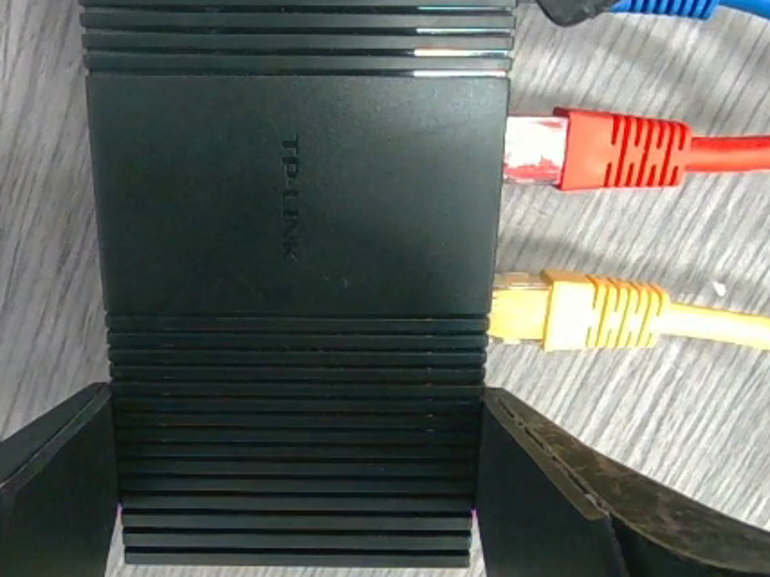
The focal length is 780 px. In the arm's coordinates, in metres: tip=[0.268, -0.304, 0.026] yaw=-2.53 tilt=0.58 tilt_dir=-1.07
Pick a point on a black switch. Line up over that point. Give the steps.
Black switch: at (291, 229)
Going straight down, the gripper lands at: (289, 399)
Offset right in the picture ≈ -0.001 m
Offset up in the picture ≈ 0.036 m
Picture right, in the arm's axes = (cos(yaw), sin(yaw)) = (cos(-2.53), sin(-2.53)) = (-0.819, -0.574)
Picture up, in the arm's axes = (-sin(yaw), cos(yaw)) = (0.574, -0.819)
Move = offset right * picture right + offset up * picture up = -0.001 * (-0.819, -0.574) + 0.036 * (0.574, -0.819) = (0.021, -0.029) m
New position = tip + move = (0.268, -0.304) + (0.021, -0.029) = (0.289, -0.333) m
Length of the move = sqrt(0.021^2 + (-0.029)^2) = 0.036 m
Lined up to begin with (within 0.02 m)? 0.036 >= 0.02, so no
